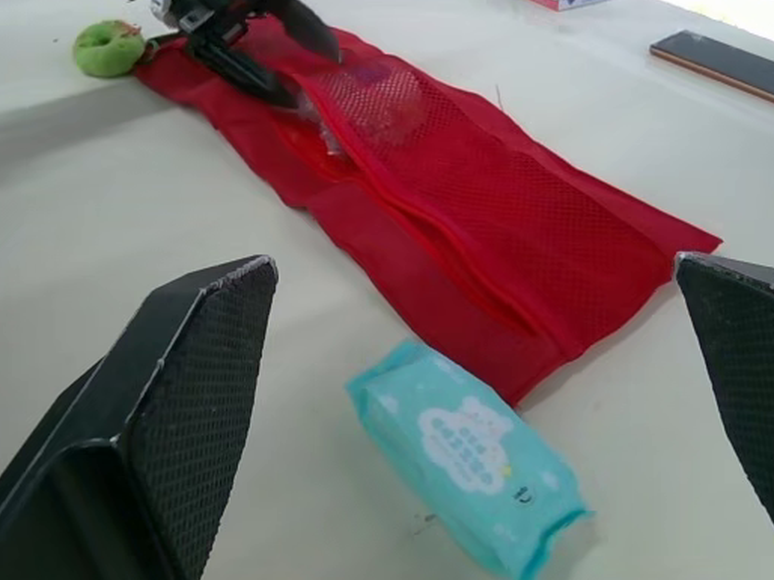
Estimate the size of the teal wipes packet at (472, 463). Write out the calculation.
Real span ≈ 9.4 cm
Endpoints: (376, 366), (553, 544)
Apparent span = √((553 − 376)² + (544 − 366)²) = 251 px
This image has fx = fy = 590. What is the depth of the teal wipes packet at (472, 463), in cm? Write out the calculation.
Depth = focal length × real span ÷ apparent span = 590 × 9.4 ÷ 251 = 22.1 cm
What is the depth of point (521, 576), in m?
0.19
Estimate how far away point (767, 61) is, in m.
0.51
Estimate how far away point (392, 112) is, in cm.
39.4
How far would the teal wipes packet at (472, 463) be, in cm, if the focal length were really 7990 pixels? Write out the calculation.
Depth = focal length × real span ÷ apparent span = 7990 × 9.4 ÷ 251 = 299.2 cm
